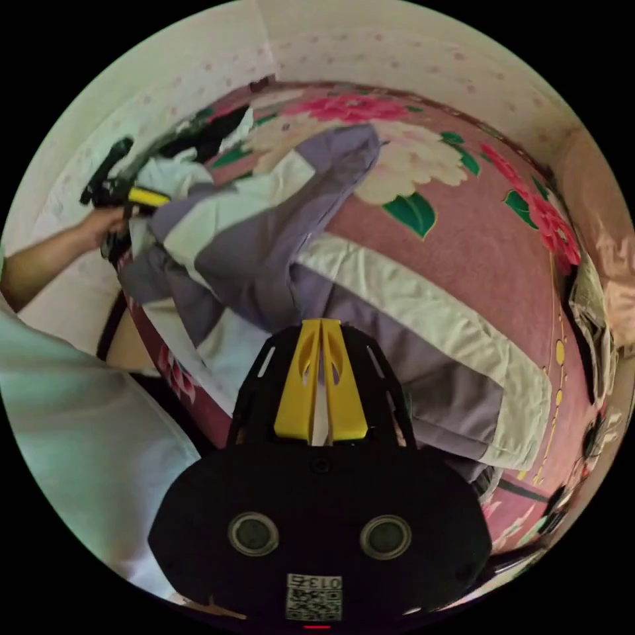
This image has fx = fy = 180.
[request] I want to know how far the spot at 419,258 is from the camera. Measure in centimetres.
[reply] About 27.9 centimeters.
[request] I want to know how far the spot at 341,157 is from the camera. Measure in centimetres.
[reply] About 31.9 centimeters.
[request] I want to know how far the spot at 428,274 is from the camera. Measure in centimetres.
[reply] About 26.8 centimeters.
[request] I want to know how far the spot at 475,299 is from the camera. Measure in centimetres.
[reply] About 25.5 centimeters.
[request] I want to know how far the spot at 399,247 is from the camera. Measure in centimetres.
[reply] About 28.7 centimeters.
